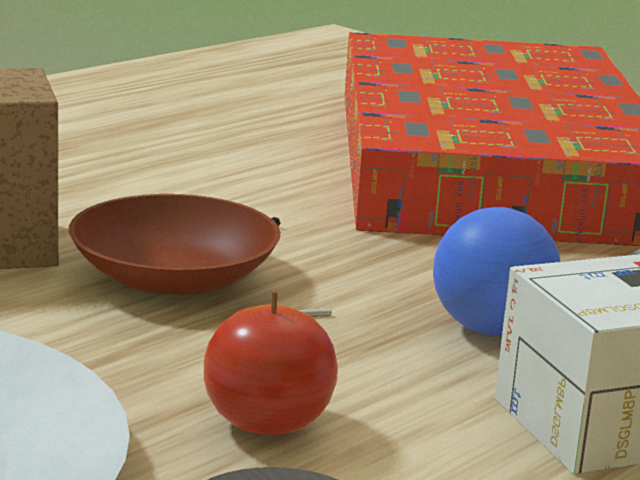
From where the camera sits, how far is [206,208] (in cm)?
86.2

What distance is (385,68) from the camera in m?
1.069

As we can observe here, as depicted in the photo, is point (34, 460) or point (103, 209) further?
point (103, 209)

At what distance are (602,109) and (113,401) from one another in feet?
1.593

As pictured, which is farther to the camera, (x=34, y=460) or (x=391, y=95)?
(x=391, y=95)

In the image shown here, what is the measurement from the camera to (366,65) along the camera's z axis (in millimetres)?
1074

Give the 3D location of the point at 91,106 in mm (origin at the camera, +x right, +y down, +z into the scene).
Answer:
(-174, -102, 1120)

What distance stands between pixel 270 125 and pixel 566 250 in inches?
11.54

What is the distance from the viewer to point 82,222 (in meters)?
0.822

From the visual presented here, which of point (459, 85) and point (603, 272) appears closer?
point (603, 272)

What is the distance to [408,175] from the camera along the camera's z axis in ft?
2.929

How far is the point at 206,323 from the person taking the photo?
766 millimetres

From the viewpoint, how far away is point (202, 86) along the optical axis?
3.911 ft

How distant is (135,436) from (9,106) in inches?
8.76

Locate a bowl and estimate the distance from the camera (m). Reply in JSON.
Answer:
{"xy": [174, 241], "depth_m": 0.854}

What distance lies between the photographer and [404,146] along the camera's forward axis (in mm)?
895

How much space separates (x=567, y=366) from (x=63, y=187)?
1.380ft

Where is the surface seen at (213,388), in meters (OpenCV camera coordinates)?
(-0.046, 0.065, 0.642)
